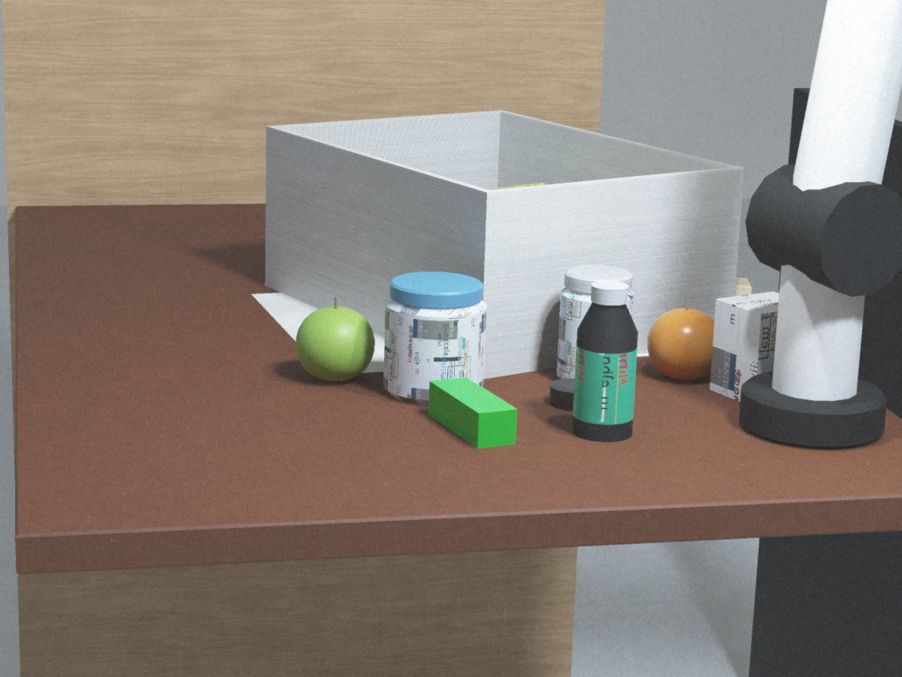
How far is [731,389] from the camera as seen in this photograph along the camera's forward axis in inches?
67.10

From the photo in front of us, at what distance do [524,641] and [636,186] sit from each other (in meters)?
1.10

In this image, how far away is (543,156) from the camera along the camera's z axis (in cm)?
211.3

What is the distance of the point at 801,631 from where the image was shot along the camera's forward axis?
104.21 inches

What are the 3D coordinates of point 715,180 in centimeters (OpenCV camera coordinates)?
(25.1, -15.0, 184.4)

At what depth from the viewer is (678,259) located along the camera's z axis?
72.46 inches

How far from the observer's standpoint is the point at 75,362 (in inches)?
69.08

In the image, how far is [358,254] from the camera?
1.89 meters

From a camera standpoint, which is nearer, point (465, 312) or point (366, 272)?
point (465, 312)

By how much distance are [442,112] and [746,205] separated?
4.17m

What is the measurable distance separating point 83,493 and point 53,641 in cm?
122.8

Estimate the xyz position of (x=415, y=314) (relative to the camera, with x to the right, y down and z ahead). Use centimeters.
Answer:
(-3.0, -2.0, 163.8)

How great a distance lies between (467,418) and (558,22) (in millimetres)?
1067

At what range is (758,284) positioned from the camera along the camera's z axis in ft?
17.80

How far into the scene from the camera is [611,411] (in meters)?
1.57

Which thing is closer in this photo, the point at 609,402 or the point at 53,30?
the point at 609,402

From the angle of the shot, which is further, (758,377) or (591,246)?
(591,246)

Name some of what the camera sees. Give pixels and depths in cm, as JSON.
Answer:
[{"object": "bottle", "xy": [605, 366], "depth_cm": 156.0}, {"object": "block", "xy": [473, 412], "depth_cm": 155.3}]
